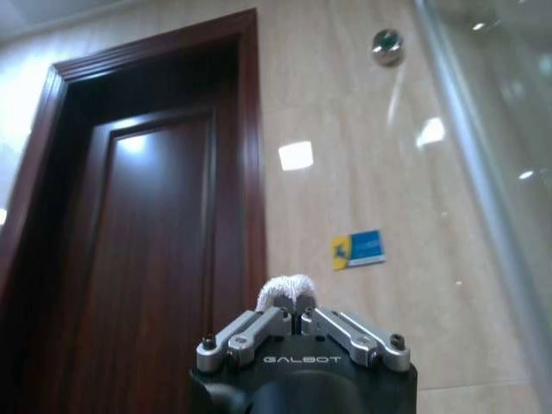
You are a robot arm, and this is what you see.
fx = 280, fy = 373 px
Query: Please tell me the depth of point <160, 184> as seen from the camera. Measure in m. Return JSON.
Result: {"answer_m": 0.951}
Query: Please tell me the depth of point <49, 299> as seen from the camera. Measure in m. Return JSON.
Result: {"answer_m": 0.865}
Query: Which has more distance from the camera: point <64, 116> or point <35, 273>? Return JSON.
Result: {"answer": "point <64, 116>"}
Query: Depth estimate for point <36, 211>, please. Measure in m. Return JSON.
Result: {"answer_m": 0.878}
